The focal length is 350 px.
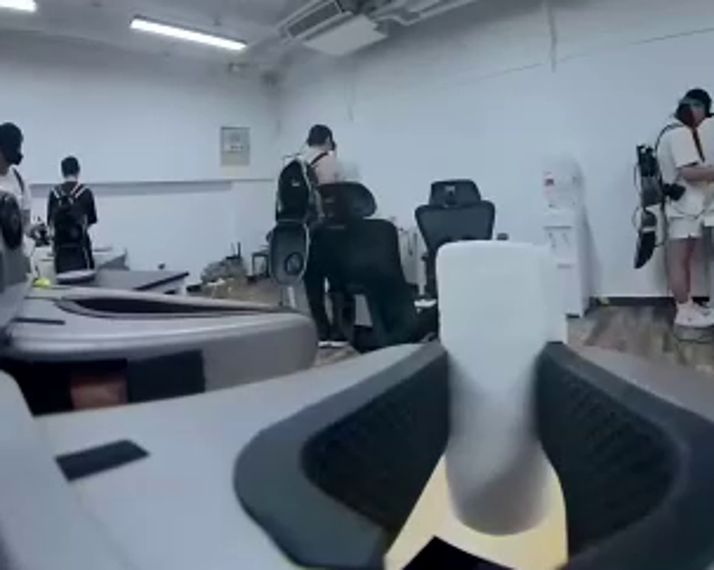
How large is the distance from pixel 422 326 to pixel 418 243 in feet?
5.68

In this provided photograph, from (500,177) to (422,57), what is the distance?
155.1cm

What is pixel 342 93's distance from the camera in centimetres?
410.7

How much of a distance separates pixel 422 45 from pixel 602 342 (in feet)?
10.48

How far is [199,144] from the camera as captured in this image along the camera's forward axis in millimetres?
4841

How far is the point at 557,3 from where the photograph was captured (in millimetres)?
1961

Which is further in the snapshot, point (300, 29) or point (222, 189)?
point (222, 189)

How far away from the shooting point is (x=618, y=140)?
1.96m

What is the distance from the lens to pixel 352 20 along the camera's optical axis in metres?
2.88

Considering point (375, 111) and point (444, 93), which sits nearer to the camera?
point (444, 93)

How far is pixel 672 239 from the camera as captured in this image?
164.8 cm

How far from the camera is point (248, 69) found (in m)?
4.91

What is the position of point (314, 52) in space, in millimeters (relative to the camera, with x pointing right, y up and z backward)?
(-780, 3057, -4404)

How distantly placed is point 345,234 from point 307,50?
13.357ft

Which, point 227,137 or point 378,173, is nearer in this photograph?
point 378,173

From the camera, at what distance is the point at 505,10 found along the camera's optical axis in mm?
2318

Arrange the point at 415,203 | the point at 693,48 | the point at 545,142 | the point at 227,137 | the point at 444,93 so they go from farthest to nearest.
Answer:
the point at 227,137 > the point at 415,203 > the point at 444,93 > the point at 545,142 > the point at 693,48

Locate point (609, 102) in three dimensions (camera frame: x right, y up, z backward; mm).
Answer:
(1797, 1290, -1923)

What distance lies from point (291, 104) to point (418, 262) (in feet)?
10.81

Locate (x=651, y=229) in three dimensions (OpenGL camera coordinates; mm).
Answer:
(1822, 250, -1741)

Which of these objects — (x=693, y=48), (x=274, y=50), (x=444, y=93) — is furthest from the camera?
(x=274, y=50)

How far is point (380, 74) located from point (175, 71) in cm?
290.2

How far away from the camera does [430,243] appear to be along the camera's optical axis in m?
2.29
